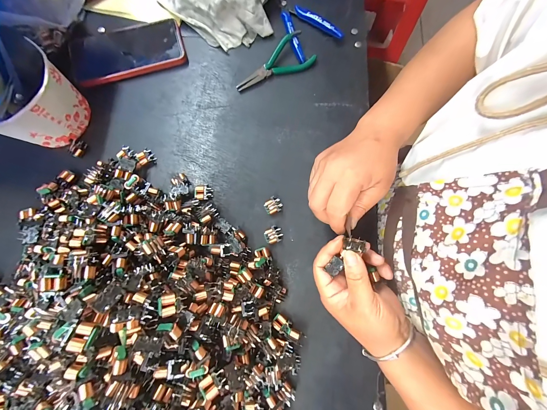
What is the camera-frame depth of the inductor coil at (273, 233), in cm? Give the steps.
Edge pixels: (264, 237), (281, 230)
Actual span across the line of sight: about 2.4 cm
Apparent span = sqrt((281 - 264)^2 + (237 - 230)^2) = 18 px
Focal length: about 240 px
Depth = focal length * actual span / apparent span = 240 * 2.4 / 18 = 32.0 cm
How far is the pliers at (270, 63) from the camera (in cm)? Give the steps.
Edge pixels: (237, 90), (300, 31)
Actual span across the line of sight: about 13.1 cm
Apparent span = sqrt((300 - 237)^2 + (90 - 31)^2) = 86 px
Depth = focal length * actual span / apparent span = 240 * 13.1 / 86 = 36.6 cm
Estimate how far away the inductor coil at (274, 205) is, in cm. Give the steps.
Edge pixels: (265, 209), (281, 201)
Actual span across the line of sight: about 2.4 cm
Apparent span = sqrt((281 - 265)^2 + (209 - 201)^2) = 18 px
Depth = focal length * actual span / apparent span = 240 * 2.4 / 18 = 32.0 cm
